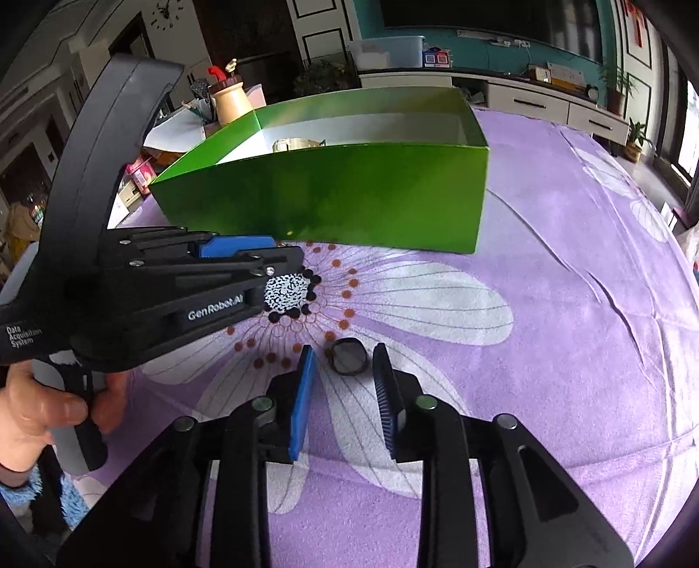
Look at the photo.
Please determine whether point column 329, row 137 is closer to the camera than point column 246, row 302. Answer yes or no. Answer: no
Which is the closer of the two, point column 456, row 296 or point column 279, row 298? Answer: point column 456, row 296
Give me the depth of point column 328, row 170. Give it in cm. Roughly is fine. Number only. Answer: 14
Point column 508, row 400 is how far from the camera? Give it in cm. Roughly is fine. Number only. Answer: 10
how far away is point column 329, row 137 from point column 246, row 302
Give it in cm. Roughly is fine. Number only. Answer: 30
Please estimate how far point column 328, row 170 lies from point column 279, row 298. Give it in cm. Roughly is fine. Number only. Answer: 8
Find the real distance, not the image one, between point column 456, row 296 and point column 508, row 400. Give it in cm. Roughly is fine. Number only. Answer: 7
